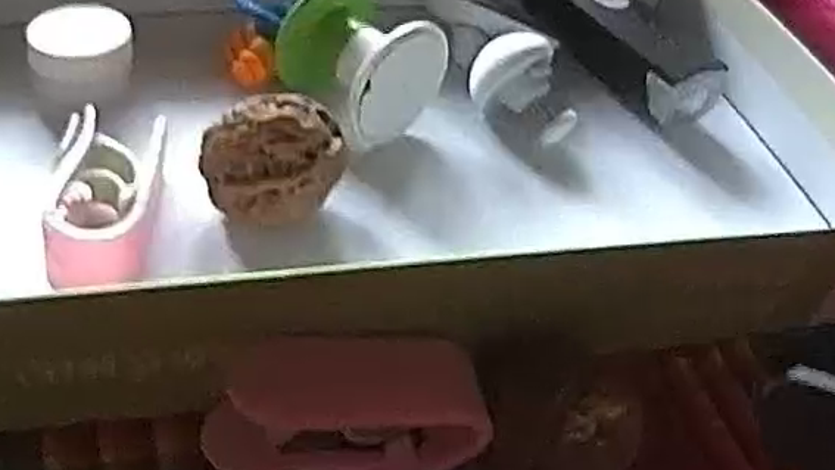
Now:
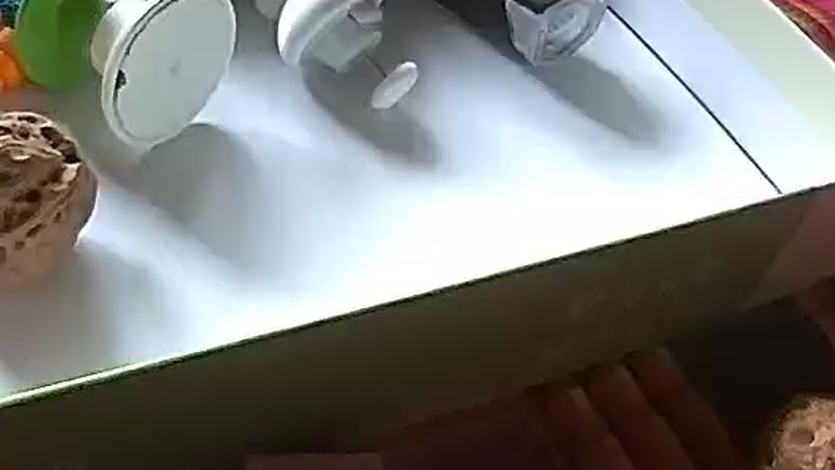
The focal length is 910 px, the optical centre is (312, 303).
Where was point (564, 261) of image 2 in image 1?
[681, 245]
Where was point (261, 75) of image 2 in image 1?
[455, 107]
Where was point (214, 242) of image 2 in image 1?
[421, 221]
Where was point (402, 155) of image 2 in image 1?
[560, 183]
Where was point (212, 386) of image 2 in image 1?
[452, 284]
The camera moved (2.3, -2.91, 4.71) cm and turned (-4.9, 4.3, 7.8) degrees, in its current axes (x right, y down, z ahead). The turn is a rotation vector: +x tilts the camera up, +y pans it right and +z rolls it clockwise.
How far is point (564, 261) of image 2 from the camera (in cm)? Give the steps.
Same point in image 1: (681, 245)
Lens distortion: too large to triangulate
Depth by eye ≈ 11.9 cm
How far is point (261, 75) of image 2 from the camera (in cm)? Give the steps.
Same point in image 1: (455, 107)
Lens distortion: small
Without the rotation = (455, 107) rotated by (4.9, -4.3, -7.8) degrees = (355, 13)
Parallax in x = 355 - 261 = 94 px
Pixels from centre = 355 - 312 = 43 px
Depth = (focal length × move right - pixels from centre × move ahead) / parallax = (910 × 2.3 - 43 × 4.71) / 94 = (2093 - 202.53) / 94 = 1890.47 / 94 = 20.1 cm
